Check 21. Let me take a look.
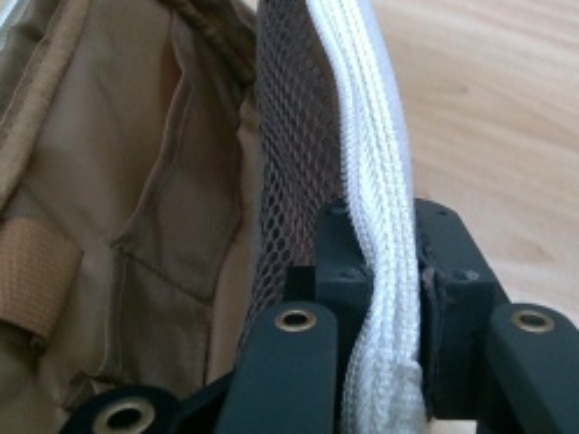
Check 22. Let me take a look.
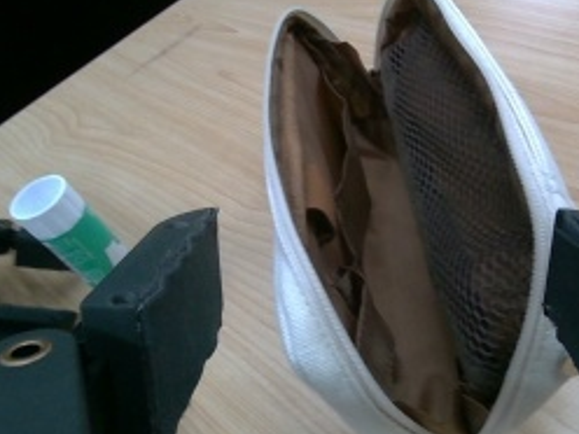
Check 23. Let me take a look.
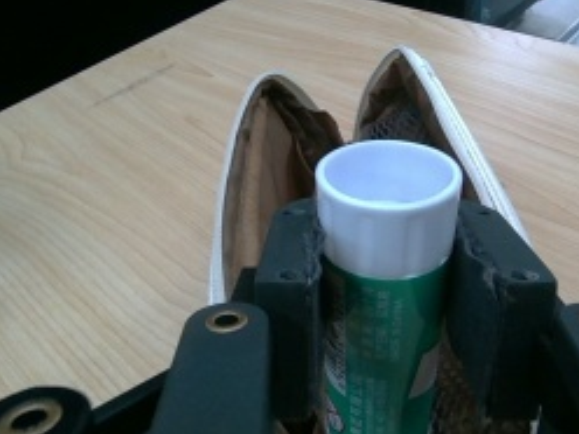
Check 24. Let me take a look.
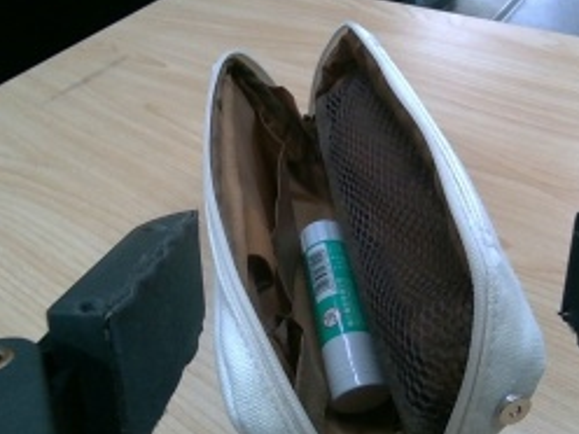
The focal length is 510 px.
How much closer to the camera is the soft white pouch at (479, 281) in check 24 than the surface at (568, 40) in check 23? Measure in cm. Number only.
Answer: 148.7
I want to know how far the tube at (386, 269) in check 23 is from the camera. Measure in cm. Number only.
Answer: 8.3
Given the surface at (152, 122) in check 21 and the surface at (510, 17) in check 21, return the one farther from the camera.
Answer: surface at (510, 17) in check 21
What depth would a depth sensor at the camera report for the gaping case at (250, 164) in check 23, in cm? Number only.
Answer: 18.8
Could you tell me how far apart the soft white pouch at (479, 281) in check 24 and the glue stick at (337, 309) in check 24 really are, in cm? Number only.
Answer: 10.5
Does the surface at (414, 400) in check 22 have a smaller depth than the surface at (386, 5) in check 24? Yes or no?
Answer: Yes
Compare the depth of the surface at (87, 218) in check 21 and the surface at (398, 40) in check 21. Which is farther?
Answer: surface at (398, 40) in check 21
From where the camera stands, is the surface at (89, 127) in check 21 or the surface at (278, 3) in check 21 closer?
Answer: surface at (89, 127) in check 21
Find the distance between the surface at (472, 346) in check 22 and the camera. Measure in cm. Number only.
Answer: 15.5
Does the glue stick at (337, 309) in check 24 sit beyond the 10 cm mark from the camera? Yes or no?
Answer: Yes
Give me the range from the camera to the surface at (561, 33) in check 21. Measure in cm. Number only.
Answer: 23.7
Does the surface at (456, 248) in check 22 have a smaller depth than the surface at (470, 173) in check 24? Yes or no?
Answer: Yes
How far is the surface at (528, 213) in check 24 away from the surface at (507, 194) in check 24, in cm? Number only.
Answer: 1.9
